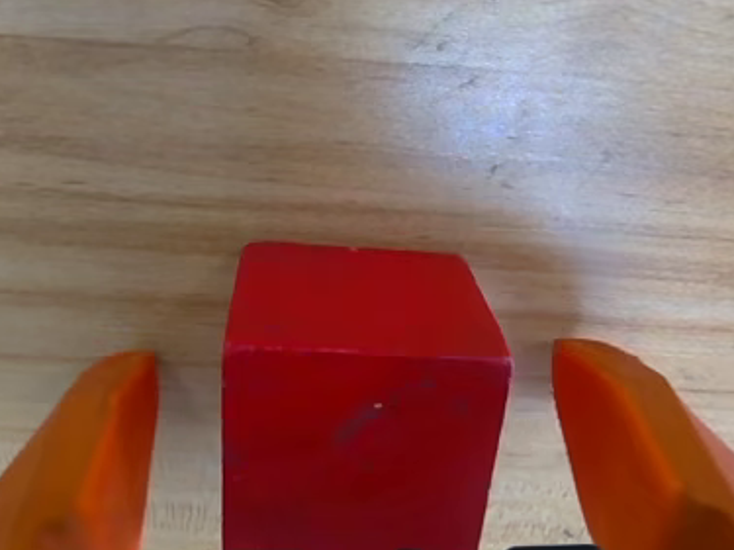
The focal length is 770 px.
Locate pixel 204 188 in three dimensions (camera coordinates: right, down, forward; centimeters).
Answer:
(-2.9, -1.5, 13.4)

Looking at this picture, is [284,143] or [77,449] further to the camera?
[284,143]

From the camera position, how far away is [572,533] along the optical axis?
0.557 feet

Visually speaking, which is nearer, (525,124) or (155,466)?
(525,124)

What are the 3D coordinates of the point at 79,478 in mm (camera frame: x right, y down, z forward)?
(-38, 27, 98)

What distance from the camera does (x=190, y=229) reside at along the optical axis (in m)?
0.137

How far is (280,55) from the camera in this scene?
12.7 cm

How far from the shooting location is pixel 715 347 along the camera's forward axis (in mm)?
154

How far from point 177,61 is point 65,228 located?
3.6 centimetres

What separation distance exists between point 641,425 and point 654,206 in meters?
0.046

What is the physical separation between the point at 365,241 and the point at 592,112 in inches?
1.73

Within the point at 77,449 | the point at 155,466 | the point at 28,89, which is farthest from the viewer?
the point at 155,466

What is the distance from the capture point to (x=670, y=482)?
0.102 meters

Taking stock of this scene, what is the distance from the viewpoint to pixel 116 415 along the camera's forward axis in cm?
11.3

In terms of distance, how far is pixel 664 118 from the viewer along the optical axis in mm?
136

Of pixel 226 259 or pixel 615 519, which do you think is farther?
pixel 226 259

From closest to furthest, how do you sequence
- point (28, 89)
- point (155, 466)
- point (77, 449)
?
point (77, 449) → point (28, 89) → point (155, 466)

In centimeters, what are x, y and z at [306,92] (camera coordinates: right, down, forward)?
(-1.0, -3.0, 13.0)

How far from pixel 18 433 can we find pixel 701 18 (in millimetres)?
146

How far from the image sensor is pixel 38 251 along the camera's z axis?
0.136 metres

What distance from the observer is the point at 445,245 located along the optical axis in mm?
142

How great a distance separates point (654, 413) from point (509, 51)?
0.062m

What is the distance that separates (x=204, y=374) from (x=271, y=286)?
0.128 ft
